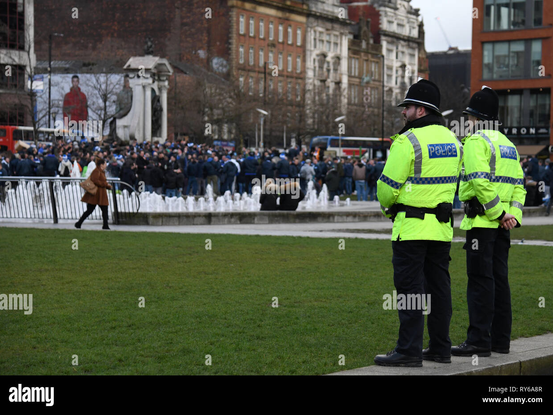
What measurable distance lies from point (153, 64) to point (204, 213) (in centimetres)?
2567

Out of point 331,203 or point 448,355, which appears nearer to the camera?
point 448,355

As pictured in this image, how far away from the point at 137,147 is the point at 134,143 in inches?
199

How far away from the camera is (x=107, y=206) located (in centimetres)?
1965

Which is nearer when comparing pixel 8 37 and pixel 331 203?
pixel 331 203

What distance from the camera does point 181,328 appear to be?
828 centimetres

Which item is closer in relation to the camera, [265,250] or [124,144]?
[265,250]

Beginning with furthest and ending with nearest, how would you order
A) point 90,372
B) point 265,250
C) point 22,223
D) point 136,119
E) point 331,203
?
point 136,119, point 331,203, point 22,223, point 265,250, point 90,372

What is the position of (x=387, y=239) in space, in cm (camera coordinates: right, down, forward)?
(230, 65, 1860)

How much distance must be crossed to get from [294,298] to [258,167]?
23349 millimetres

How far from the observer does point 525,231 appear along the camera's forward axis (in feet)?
71.5

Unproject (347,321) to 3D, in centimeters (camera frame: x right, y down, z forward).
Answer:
(69, 112, 877)

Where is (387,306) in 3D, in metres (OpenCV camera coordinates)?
(1.20, 1.06, 9.64)

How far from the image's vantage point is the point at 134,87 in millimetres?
47211

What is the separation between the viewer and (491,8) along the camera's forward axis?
63.6 m

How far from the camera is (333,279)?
471 inches

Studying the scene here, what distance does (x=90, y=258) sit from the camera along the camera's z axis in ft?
45.4

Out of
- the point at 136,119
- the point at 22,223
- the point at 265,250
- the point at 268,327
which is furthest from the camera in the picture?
the point at 136,119

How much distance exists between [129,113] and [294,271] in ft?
119

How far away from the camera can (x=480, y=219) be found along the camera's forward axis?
291 inches

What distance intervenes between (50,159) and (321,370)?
23578mm

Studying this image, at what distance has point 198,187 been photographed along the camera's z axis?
1270 inches
